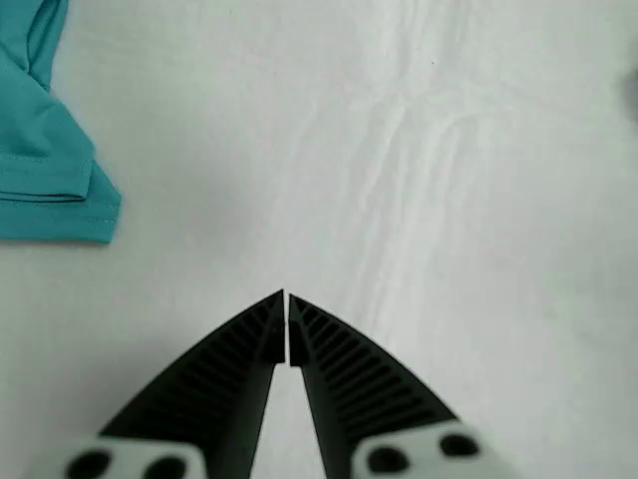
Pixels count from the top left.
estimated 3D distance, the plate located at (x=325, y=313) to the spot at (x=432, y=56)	Plate not found.
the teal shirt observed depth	20cm.
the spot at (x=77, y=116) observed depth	21cm.
